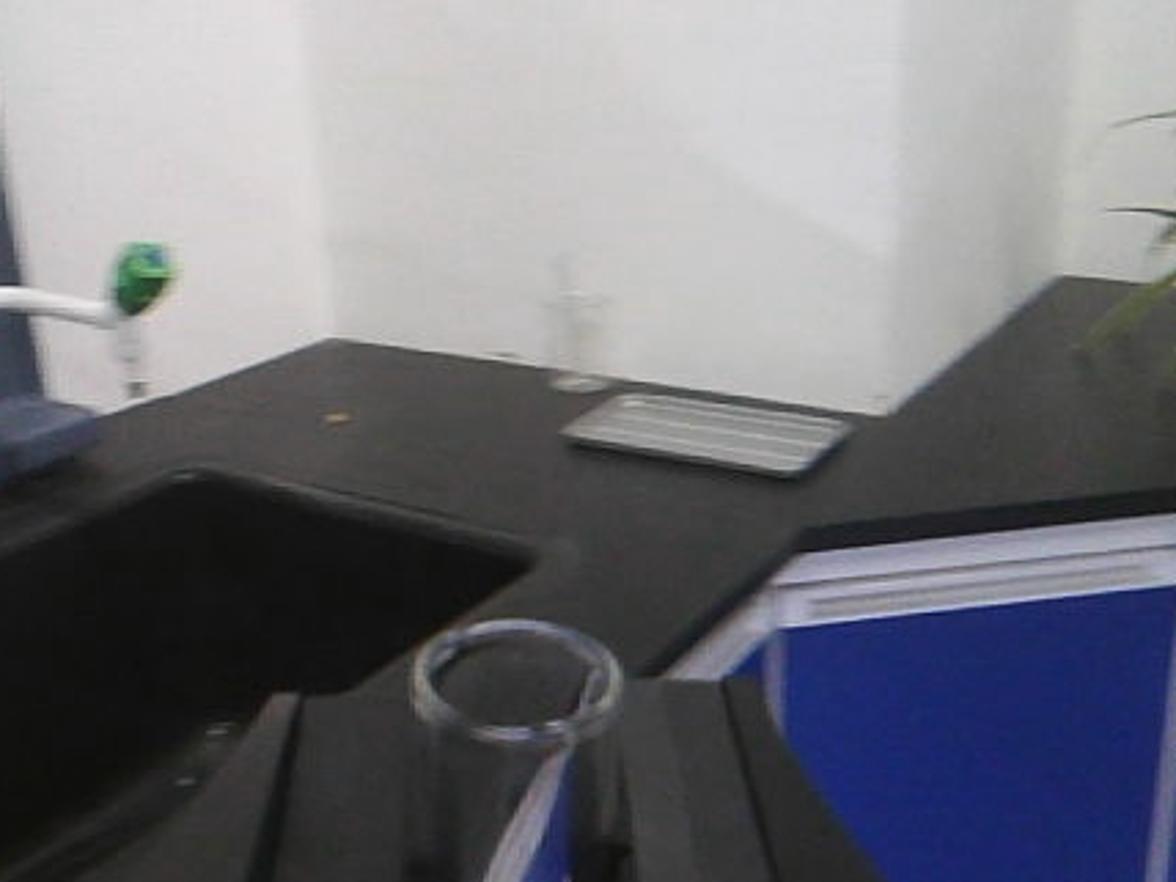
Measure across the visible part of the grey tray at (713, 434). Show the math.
True size: about 23.4 cm
Edge pixels: (582, 417), (828, 449)
Apparent size = sqrt((828 - 582)^2 + (449 - 417)^2) = 248 px
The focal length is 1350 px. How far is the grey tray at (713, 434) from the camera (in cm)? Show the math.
Depth = focal length * true size / apparent size = 1350 * 23.4 / 248 = 127.4 cm
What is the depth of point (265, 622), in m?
1.23
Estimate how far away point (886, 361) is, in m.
1.28
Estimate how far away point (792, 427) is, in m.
1.25
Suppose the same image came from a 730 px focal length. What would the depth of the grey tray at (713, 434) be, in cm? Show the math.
Depth = focal length * true size / apparent size = 730 * 23.4 / 248 = 68.9 cm
